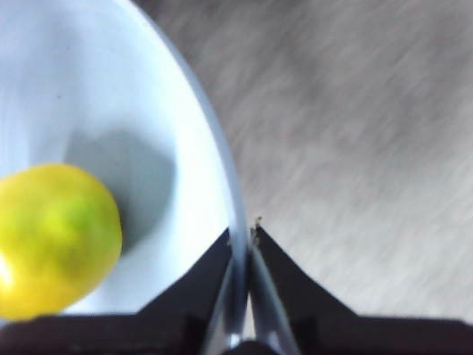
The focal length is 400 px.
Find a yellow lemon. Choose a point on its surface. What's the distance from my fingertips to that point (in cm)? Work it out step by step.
Where the fingertips would meet: at (247, 255), depth ≈ 12.3 cm
Yellow lemon: at (37, 238), depth ≈ 15.2 cm
Ahead = object depth − fingertip depth = 15.2 − 12.3 = 2.9 cm
Right of the fingertips ≈ -7.8 cm
Down from the fingertips ≈ 0.0 cm
Total distance = √(ahead² + right² + down²) = √(2.9² + (-7.8)² + 0.0²) = 8.3 cm
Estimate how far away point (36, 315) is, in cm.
15.6
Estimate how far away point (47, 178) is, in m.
0.17
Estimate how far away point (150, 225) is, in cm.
17.1
